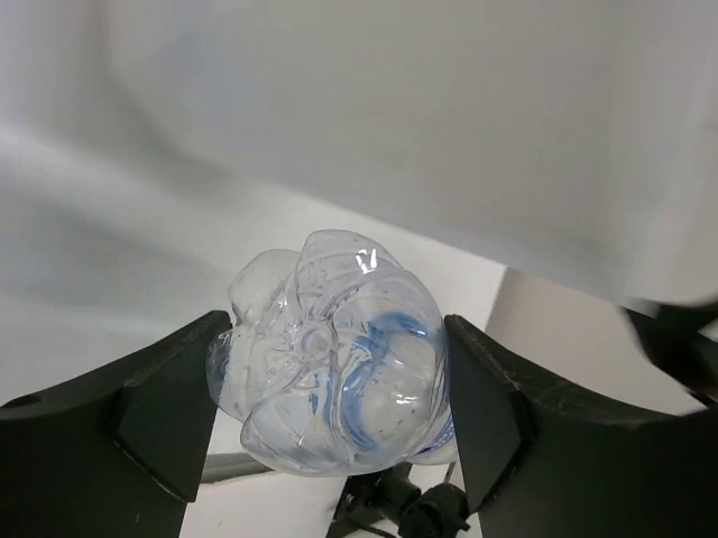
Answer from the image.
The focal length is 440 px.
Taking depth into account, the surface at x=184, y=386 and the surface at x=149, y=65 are twenty centimetres apart.
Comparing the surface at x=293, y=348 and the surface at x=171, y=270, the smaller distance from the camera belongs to the surface at x=293, y=348.
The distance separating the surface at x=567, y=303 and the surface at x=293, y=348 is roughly eighty-seven centimetres.
